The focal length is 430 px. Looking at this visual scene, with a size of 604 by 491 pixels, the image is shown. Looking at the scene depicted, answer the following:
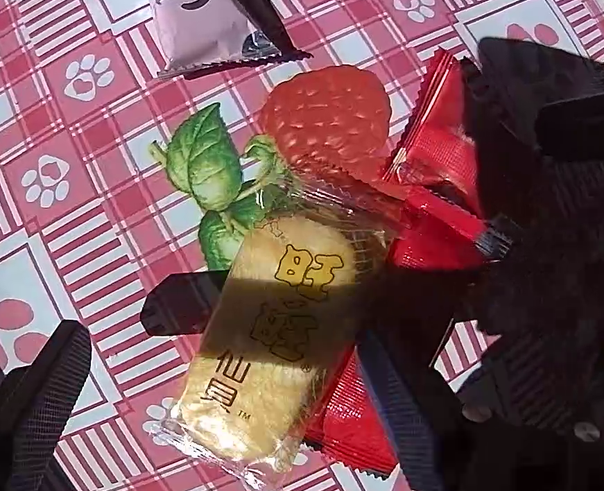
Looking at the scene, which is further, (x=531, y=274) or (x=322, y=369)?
(x=531, y=274)

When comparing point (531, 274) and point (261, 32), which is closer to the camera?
point (261, 32)

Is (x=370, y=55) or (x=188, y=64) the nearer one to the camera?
(x=188, y=64)

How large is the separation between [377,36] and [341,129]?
42 millimetres

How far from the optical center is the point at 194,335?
0.133m

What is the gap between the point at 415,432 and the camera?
0.265 ft

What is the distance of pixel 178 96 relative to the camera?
0.439ft

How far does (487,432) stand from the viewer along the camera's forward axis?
75mm

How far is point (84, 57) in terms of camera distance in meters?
0.128

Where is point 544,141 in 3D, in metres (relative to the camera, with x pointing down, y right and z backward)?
(-0.040, 0.104, -0.156)

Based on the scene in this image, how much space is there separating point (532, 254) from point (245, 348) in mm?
117

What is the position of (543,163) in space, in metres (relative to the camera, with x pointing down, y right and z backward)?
(-0.031, 0.103, -0.157)

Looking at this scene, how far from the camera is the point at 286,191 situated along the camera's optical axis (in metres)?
0.135

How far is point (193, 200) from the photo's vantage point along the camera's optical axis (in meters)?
0.134

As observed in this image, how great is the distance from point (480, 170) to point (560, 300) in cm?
6.7

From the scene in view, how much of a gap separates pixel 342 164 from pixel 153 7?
84 mm

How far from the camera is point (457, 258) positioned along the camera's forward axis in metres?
0.143
